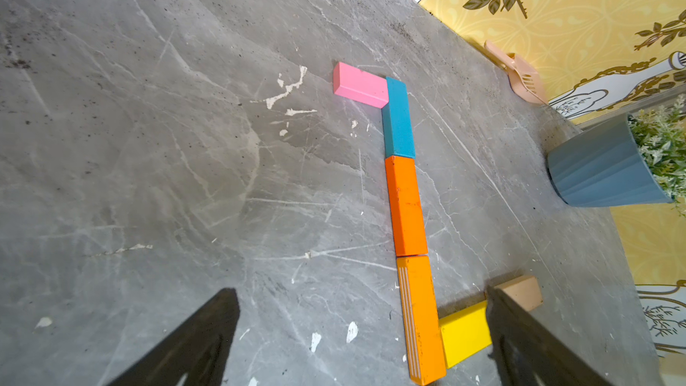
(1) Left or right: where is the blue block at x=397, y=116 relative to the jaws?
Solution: right
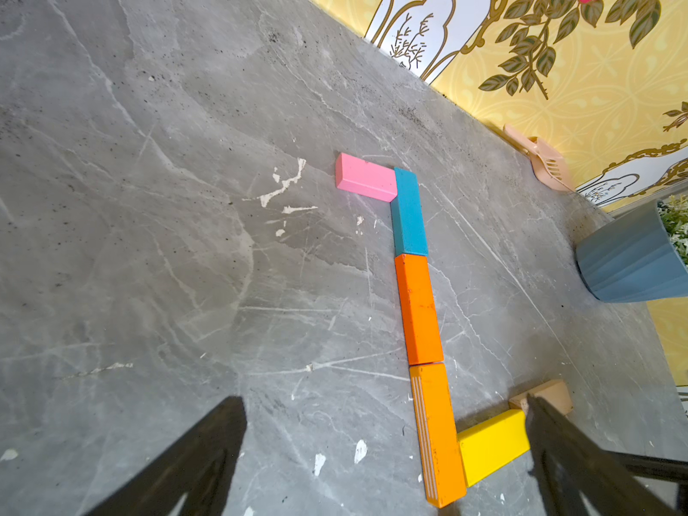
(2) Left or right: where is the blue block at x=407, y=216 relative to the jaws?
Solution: right
